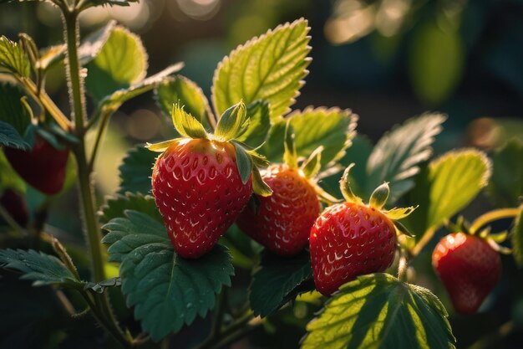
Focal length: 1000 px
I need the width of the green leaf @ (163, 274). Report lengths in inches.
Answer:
Somewhere near 1.6 inches.
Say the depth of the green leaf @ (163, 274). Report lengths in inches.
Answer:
Roughly 12.0 inches from the viewpoint.
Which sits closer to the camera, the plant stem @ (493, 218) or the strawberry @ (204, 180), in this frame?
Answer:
The nearer one is the strawberry.
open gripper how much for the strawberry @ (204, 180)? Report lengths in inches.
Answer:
About 1.5 inches, judging by the image.
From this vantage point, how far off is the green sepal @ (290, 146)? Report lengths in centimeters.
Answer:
The camera is 35.3 centimeters from the green sepal @ (290, 146).
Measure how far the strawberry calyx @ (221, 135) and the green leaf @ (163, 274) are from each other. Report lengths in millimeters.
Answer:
They're about 51 millimeters apart.
